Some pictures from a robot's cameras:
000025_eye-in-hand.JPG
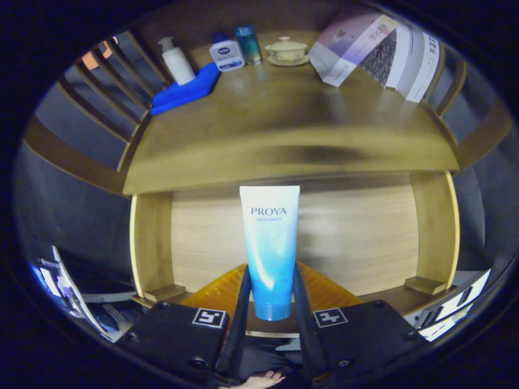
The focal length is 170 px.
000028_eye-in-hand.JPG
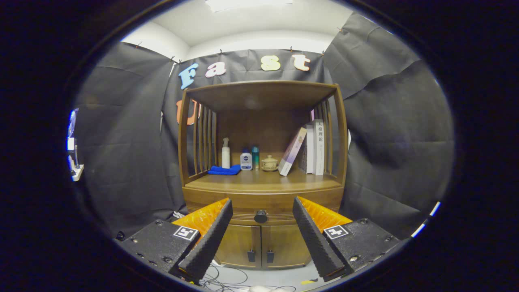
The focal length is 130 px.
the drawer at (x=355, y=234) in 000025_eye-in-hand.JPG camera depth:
9 in
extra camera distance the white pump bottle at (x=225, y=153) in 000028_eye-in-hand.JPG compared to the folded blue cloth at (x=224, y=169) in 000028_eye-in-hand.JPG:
4 in
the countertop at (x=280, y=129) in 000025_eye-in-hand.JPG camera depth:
8 in
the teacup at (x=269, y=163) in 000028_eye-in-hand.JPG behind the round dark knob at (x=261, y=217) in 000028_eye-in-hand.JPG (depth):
12 in
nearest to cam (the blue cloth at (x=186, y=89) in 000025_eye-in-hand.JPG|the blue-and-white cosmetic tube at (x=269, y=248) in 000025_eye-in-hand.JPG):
The blue-and-white cosmetic tube
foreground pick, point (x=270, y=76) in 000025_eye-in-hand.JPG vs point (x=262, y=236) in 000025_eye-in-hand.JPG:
Point (x=262, y=236) in 000025_eye-in-hand.JPG
